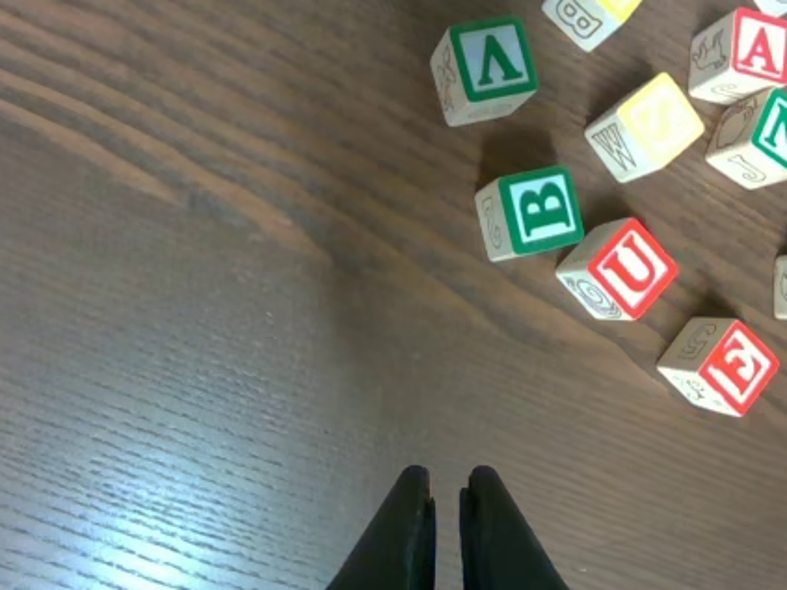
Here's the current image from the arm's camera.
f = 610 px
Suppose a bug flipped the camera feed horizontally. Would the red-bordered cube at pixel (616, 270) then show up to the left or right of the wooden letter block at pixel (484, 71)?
left
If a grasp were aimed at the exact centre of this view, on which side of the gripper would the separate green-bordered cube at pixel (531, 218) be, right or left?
right
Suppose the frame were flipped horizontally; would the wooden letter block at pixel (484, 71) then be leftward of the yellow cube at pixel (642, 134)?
no
